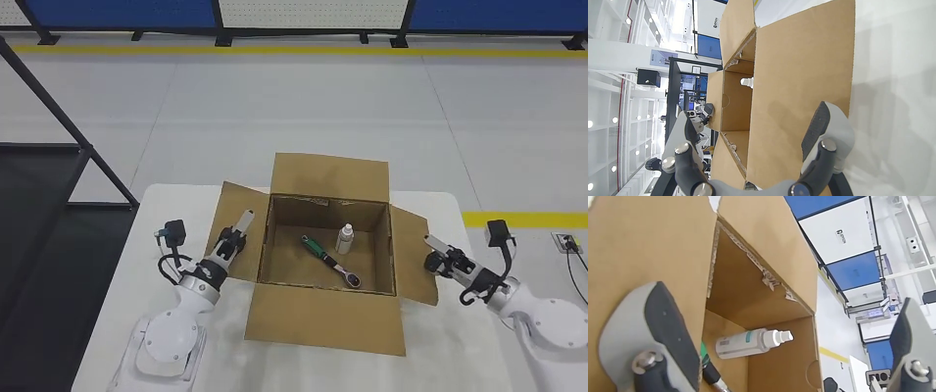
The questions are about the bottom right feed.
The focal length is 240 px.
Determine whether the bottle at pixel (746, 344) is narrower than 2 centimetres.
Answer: Nope.
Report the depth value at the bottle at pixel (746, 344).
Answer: 38.3 centimetres or so.
